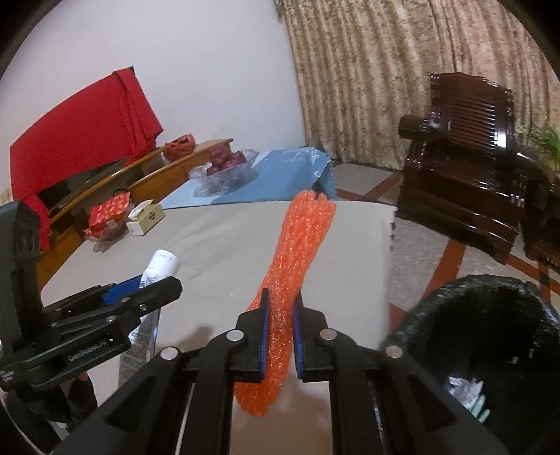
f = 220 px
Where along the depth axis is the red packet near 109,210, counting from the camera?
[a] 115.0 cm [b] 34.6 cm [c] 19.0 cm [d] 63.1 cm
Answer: [d]
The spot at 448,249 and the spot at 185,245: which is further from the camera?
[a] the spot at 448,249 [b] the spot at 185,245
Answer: [a]
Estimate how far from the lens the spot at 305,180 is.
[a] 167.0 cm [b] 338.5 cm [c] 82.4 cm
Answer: [c]
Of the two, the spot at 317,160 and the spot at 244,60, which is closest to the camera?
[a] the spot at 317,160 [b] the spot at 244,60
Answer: [a]
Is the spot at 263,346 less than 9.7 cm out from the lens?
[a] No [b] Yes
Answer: [b]
